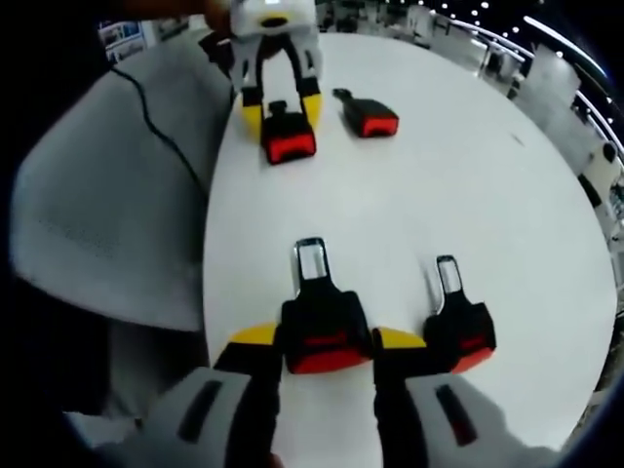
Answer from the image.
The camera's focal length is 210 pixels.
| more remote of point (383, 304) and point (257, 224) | point (257, 224) |
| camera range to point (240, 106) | 11 in |
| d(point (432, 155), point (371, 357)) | 9 in |
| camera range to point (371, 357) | 4 in |
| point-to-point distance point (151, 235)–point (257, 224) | 4 in |
